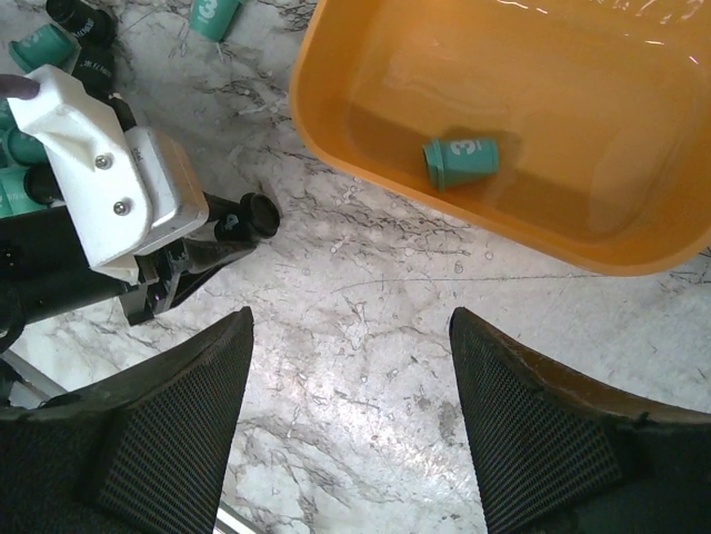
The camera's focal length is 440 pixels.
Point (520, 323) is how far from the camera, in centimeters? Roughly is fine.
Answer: Approx. 29 centimeters
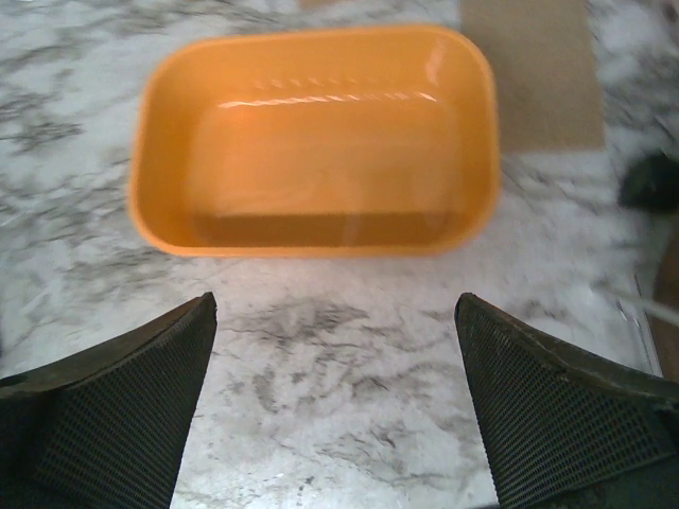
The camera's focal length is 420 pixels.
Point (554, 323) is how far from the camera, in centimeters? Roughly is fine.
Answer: Approx. 29 centimeters
